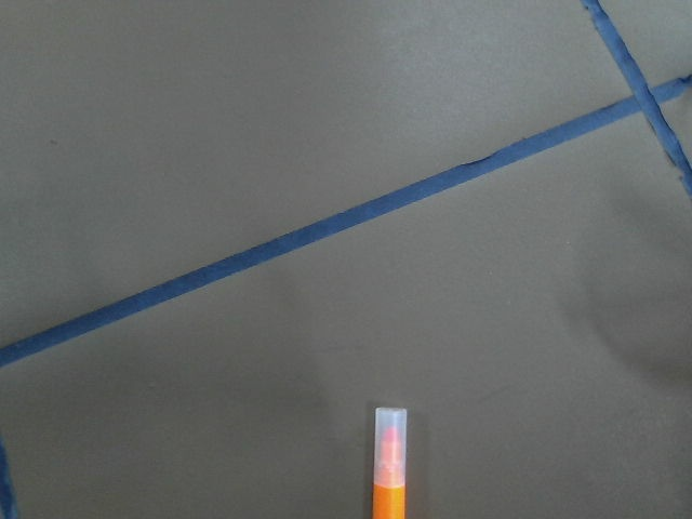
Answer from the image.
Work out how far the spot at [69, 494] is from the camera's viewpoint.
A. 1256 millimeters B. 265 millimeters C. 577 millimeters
B. 265 millimeters
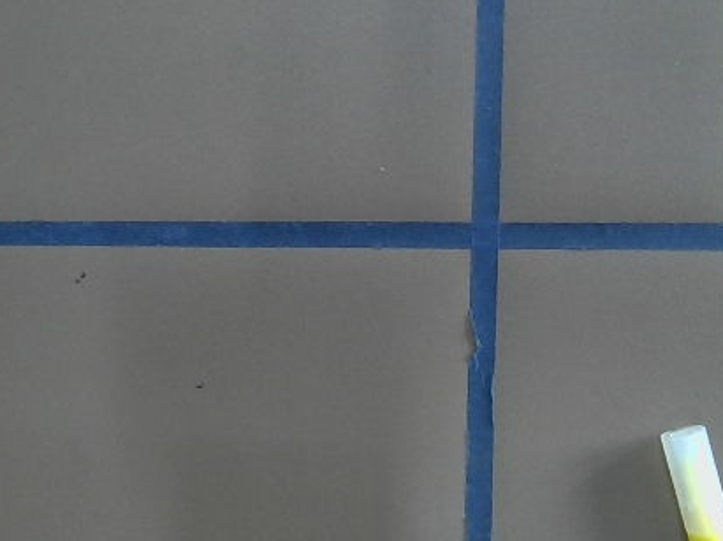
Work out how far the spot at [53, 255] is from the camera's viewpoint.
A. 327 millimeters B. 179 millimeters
A. 327 millimeters
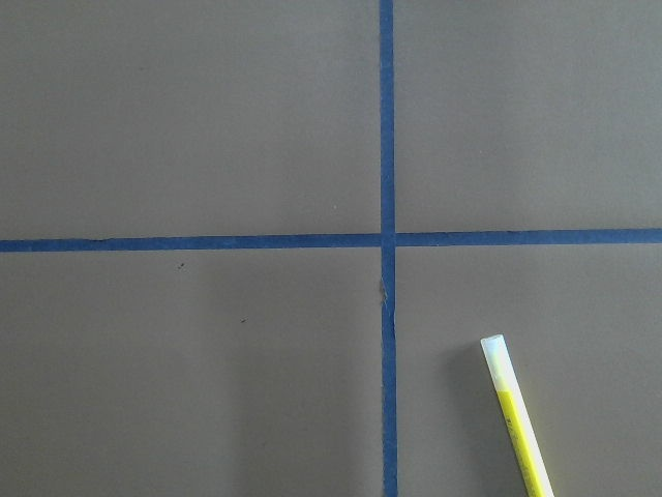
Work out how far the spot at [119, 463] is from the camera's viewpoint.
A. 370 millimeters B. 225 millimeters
A. 370 millimeters
